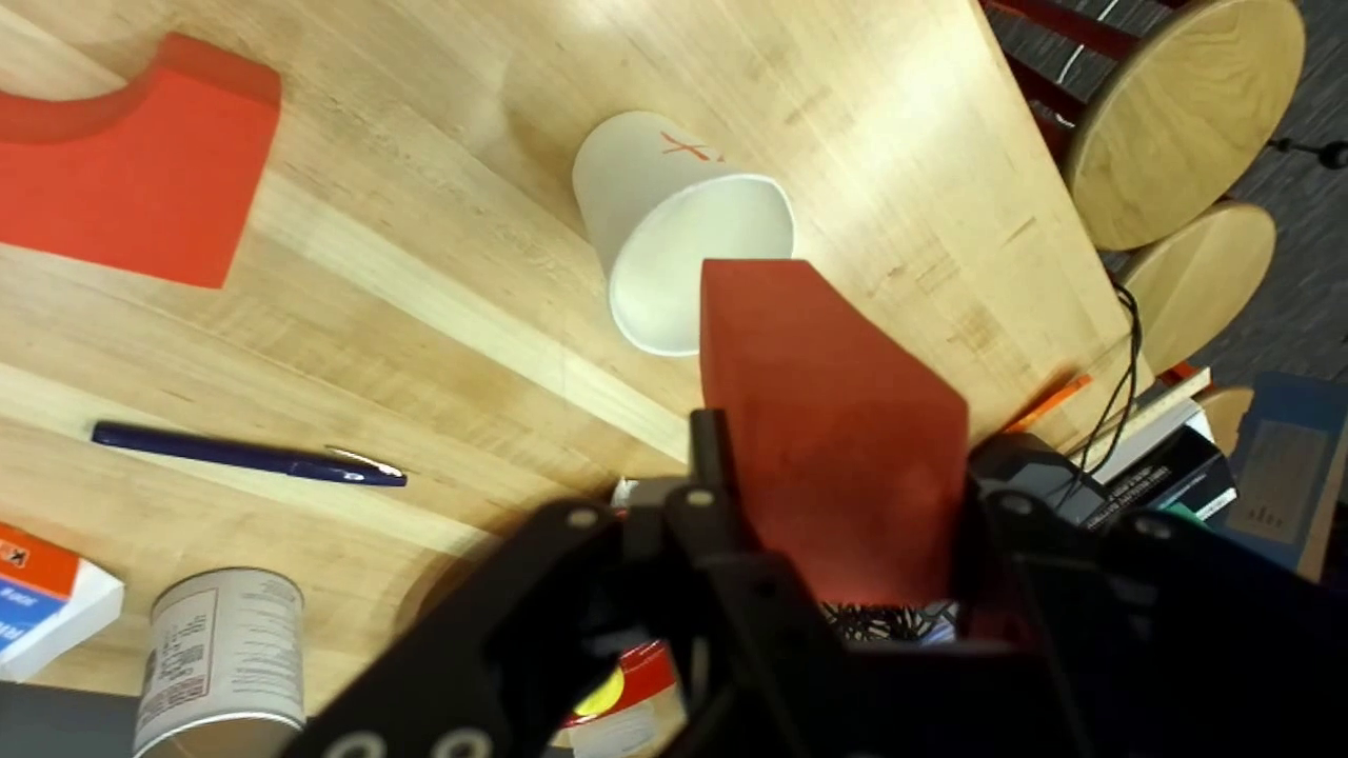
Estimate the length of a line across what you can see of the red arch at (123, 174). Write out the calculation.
True size ≈ 6.9 cm
Opposite edges: (103, 266), (148, 65)
Size in pixels = √((148 - 103)² + (266 - 65)²) = 206 px
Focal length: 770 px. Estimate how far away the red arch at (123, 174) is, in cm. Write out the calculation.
Depth = focal length × true size / size in pixels = 770 × 6.9 / 206 = 25.8 cm
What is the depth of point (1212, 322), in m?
1.310
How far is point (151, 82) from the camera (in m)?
0.239
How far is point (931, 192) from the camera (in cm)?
43.3
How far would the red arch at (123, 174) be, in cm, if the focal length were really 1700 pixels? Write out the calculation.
Depth = focal length × true size / size in pixels = 1700 × 6.9 / 206 = 56.9 cm
